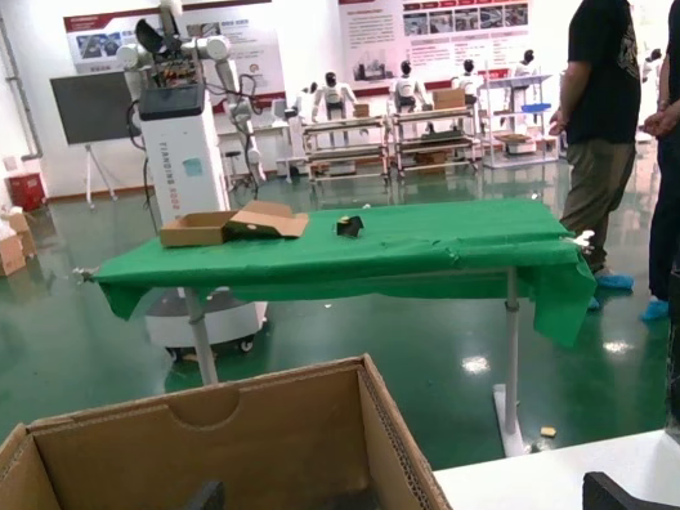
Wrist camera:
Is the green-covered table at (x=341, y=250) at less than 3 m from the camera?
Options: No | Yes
Yes
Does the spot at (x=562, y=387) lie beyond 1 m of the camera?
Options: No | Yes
Yes
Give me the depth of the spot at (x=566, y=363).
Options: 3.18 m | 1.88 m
1.88 m
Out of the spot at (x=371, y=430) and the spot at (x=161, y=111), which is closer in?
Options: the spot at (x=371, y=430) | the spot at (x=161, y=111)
the spot at (x=371, y=430)
